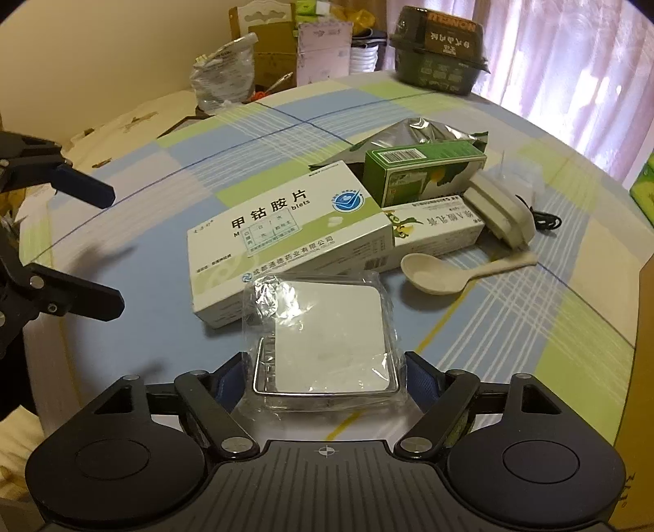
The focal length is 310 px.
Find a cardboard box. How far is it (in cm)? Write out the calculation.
Pixel: (319, 222)
Endpoints: (190, 281), (374, 201)
Apparent span = √((374 - 190)² + (281 - 201)²) = 201 px
Real span ≈ 11.9 cm
Distance from the camera = focal length × real span / apparent span = 310 × 11.9 / 201 = 18.4 cm
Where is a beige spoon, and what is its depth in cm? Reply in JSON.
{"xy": [430, 274], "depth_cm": 19.6}
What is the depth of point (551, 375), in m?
0.165
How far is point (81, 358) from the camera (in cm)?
15.6
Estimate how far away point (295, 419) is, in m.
0.149
